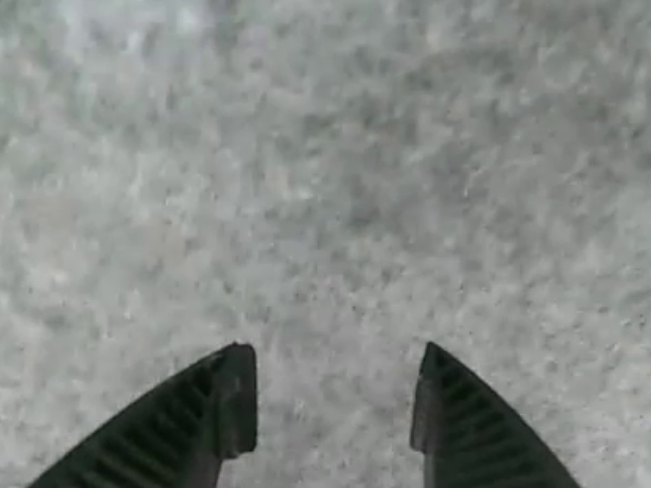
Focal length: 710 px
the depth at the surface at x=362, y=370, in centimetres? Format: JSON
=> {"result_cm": 15.8}
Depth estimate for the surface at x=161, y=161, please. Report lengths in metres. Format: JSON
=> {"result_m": 0.138}
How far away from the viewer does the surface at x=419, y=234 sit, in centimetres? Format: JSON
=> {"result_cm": 14.5}
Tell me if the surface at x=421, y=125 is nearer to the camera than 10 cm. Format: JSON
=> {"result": false}
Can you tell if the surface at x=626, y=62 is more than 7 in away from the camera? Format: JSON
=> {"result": false}
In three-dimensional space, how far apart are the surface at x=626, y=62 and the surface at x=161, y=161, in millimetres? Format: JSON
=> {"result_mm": 89}
